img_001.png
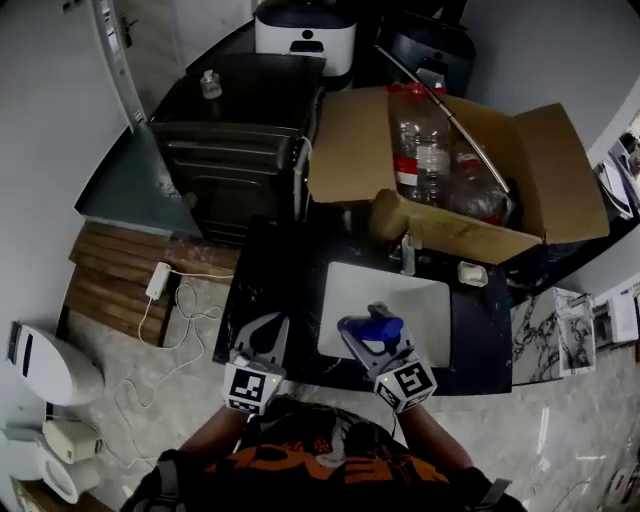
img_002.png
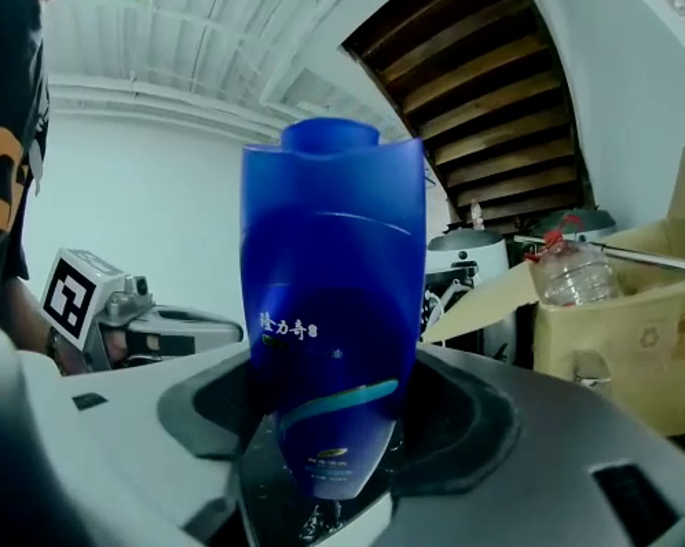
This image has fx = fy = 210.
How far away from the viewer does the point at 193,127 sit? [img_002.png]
4.6 ft

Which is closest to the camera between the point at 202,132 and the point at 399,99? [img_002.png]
the point at 399,99

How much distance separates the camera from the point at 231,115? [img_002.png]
4.7 ft

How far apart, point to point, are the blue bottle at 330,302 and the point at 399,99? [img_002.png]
6.3 ft

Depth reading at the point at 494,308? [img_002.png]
1.2 ft

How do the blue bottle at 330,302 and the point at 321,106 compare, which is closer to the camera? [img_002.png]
the blue bottle at 330,302

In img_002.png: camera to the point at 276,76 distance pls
3.6 ft

